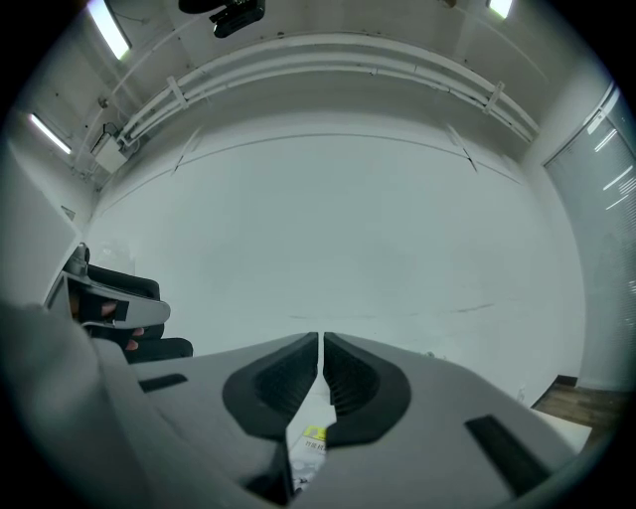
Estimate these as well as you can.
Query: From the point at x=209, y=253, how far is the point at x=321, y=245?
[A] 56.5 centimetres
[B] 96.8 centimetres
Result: A
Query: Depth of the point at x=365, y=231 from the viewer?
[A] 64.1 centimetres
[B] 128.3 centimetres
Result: A
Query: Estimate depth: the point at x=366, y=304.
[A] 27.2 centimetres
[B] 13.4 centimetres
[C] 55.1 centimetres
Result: C
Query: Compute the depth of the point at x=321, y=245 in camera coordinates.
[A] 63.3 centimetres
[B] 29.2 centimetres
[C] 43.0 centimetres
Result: A
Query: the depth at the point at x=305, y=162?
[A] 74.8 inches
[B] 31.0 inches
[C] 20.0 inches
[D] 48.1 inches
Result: B
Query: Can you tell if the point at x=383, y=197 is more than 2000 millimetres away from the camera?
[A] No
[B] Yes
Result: A
